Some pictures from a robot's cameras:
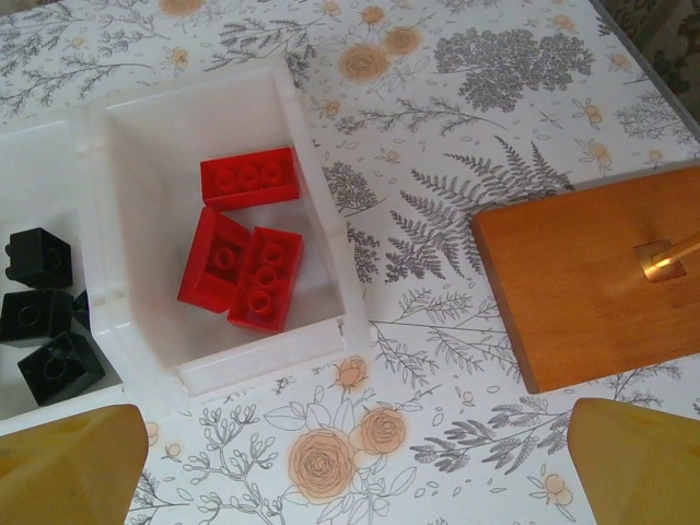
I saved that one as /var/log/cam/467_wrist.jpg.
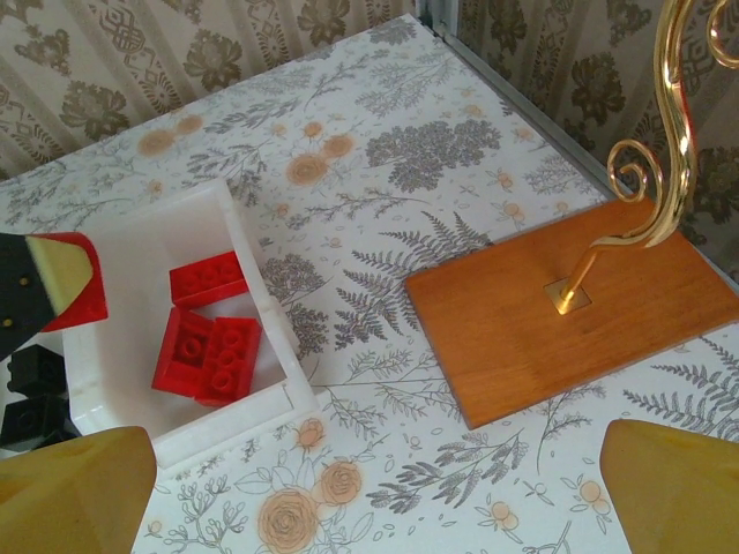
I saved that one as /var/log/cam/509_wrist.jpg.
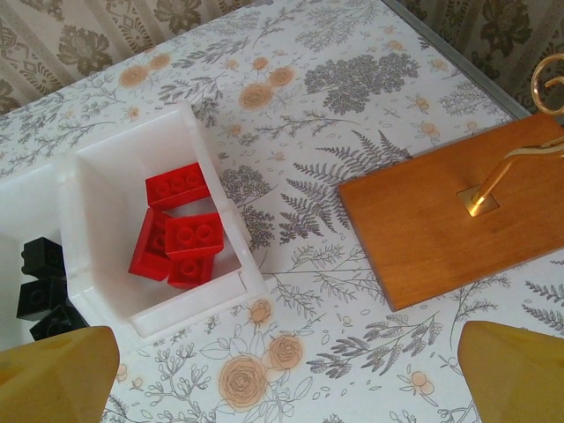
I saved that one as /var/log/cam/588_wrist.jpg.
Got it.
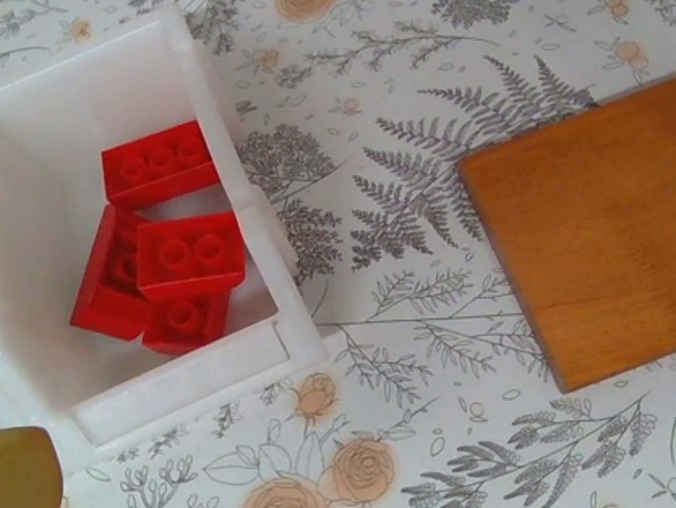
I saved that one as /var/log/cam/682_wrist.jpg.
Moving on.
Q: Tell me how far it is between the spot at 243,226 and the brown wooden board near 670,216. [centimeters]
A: 19.0 centimetres
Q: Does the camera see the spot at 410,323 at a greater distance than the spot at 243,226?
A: yes
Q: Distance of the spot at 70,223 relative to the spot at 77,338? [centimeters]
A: 7.8 centimetres
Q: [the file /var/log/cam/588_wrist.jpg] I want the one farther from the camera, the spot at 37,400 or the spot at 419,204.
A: the spot at 419,204
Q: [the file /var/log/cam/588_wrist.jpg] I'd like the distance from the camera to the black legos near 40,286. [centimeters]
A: 31.0 centimetres
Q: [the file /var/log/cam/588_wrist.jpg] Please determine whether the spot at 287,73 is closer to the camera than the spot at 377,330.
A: no
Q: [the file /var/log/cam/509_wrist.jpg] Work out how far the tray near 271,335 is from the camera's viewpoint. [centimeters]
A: 27.6 centimetres
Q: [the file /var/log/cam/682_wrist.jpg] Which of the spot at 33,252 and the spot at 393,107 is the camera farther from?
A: the spot at 393,107
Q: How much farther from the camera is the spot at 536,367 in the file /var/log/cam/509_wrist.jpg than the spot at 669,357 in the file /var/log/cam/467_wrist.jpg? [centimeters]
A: 5.3 centimetres
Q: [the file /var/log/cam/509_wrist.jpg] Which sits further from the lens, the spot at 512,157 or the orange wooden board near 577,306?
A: the spot at 512,157
